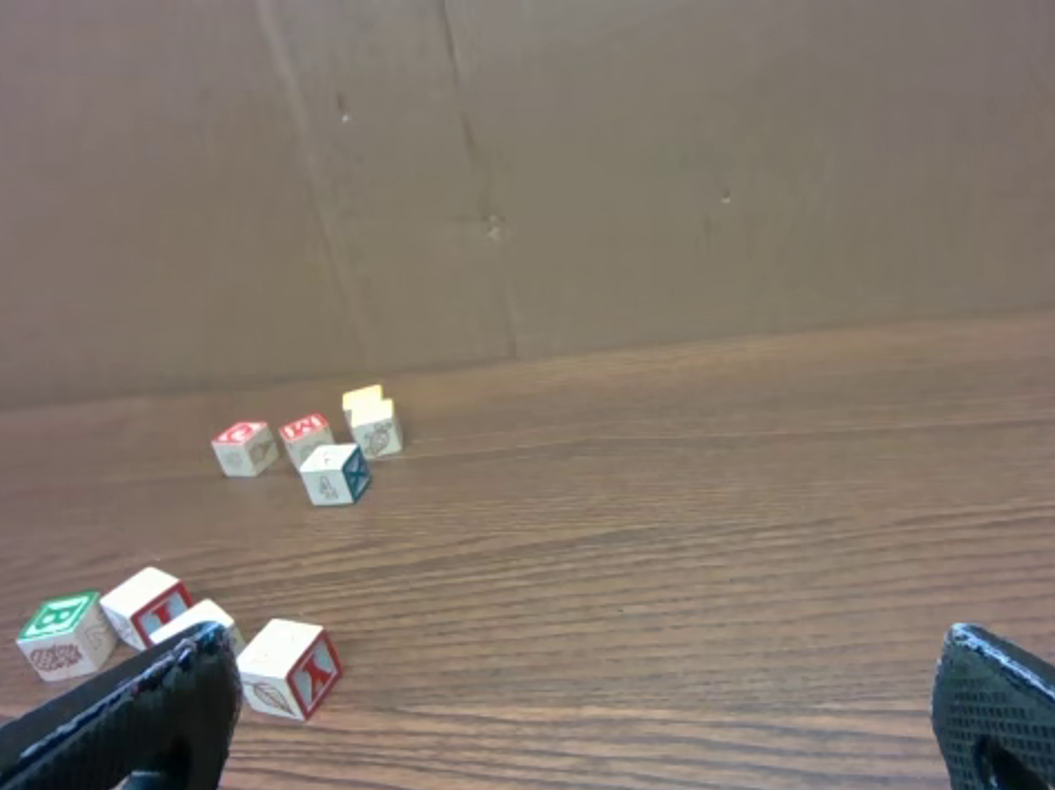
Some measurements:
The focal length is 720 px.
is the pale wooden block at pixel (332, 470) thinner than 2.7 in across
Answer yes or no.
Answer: yes
